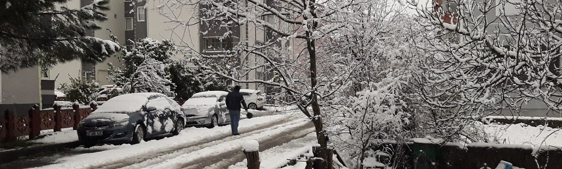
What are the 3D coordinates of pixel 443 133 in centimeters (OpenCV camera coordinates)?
(286, 87, 883)

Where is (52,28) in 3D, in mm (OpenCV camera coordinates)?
(-5662, -1372, 12391)

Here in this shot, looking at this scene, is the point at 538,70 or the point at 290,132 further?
the point at 290,132

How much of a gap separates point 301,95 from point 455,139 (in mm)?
3724

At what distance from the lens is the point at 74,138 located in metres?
15.6

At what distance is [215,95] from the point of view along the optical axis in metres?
22.6

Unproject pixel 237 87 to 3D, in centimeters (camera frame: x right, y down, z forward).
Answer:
(-144, 9, 1650)

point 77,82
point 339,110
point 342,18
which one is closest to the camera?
point 342,18

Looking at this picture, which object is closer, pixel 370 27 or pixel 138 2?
pixel 138 2

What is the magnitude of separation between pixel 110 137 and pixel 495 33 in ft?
35.9

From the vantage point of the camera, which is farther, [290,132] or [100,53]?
[290,132]

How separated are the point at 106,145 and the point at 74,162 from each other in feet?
10.7

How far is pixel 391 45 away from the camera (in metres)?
8.92

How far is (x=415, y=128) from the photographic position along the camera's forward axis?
8.97 meters

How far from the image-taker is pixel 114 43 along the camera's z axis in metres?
13.7

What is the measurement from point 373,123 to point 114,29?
4062cm

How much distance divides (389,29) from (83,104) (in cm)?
1964

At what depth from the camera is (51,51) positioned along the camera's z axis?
12395 mm

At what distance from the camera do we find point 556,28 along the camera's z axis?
613 cm

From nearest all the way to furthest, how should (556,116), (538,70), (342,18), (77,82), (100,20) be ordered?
(538,70) < (342,18) < (100,20) < (556,116) < (77,82)

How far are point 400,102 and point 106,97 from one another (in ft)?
77.6

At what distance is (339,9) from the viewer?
631 centimetres

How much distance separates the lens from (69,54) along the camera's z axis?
12537 mm
